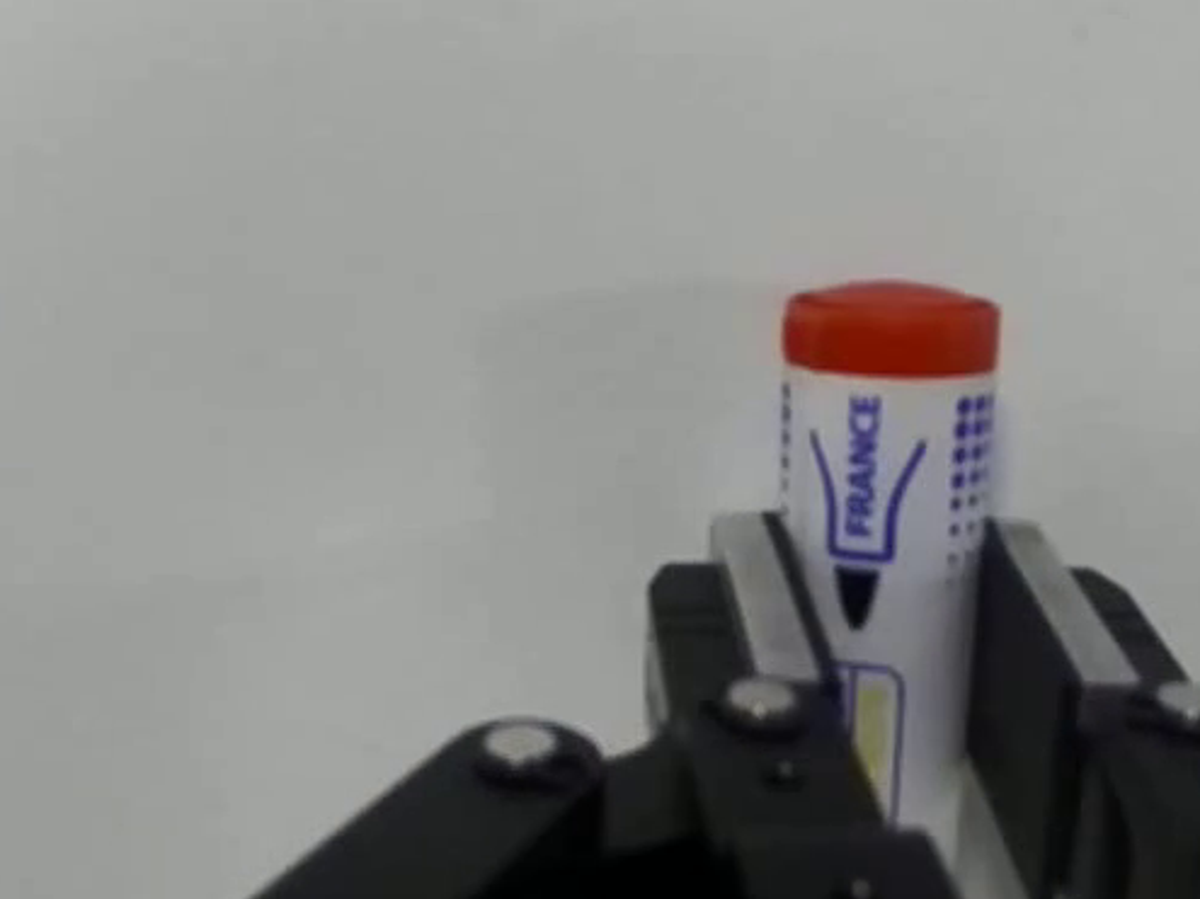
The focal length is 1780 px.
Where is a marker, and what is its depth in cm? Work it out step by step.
Location: (883, 340)
Endpoints: (795, 553), (976, 563)
Size in pixels = √((976 − 795)² + (563 − 553)²) = 181 px
Real size ≈ 1.7 cm
Depth = focal length × real size / size in pixels = 1780 × 1.7 / 181 = 16.7 cm
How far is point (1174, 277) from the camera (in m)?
0.173
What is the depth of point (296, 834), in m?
0.185
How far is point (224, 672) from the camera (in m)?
0.179
